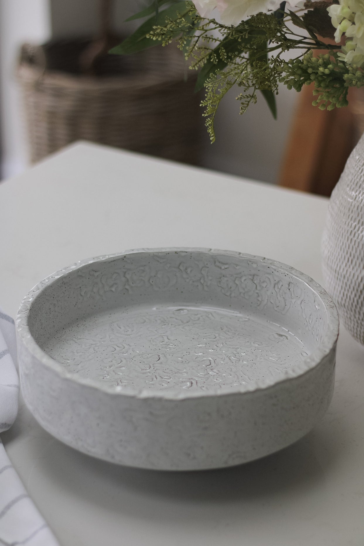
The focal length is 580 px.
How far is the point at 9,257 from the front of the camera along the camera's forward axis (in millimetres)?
661

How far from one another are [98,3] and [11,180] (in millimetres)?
1583

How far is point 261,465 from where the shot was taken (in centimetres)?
39

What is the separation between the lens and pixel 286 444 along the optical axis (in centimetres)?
34

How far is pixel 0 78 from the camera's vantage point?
2168 mm

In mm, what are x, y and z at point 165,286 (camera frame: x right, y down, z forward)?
(-15, 12, 506)

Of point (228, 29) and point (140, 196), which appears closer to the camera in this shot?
point (228, 29)

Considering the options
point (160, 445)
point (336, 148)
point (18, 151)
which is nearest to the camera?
point (160, 445)

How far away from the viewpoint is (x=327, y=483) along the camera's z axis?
383mm

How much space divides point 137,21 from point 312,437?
209 cm

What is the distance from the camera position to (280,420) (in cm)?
33

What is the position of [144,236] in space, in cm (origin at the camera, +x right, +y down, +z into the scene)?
(-5, -5, 72)

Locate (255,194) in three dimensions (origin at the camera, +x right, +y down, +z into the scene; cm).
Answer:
(11, -11, 85)

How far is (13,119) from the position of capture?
7.30 ft

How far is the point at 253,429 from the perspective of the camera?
319 millimetres

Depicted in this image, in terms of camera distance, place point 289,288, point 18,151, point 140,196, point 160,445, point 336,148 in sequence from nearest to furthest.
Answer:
point 160,445 < point 289,288 < point 140,196 < point 336,148 < point 18,151

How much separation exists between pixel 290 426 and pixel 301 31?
12.7 inches

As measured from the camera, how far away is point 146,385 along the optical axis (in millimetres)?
406

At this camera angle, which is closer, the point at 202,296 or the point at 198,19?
the point at 198,19

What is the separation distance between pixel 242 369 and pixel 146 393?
5.4 inches

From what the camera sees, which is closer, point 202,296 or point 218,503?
point 218,503

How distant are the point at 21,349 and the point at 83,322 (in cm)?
13

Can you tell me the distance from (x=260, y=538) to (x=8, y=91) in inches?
84.4
